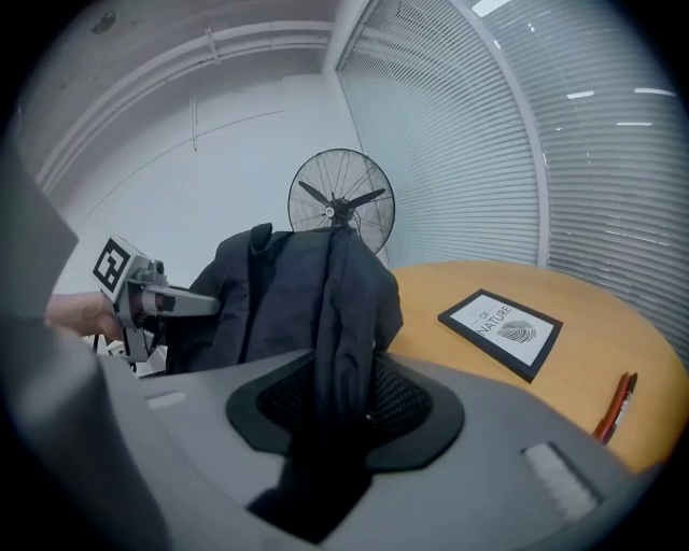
From this vantage point, how far off is the spot at x=355, y=200?
Approximately 91.9 cm.
Which is closer to where the photo was taken from, the spot at x=481, y=171 or the spot at x=218, y=301?
The spot at x=218, y=301.
the depth at the spot at x=265, y=191?
Approximately 117.2 cm.
